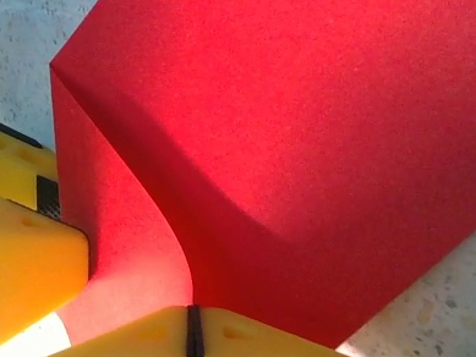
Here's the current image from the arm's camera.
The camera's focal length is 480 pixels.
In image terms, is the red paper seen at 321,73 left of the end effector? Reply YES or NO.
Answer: NO
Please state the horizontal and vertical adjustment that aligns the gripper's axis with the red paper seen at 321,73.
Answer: 22 mm to the right / 47 mm up
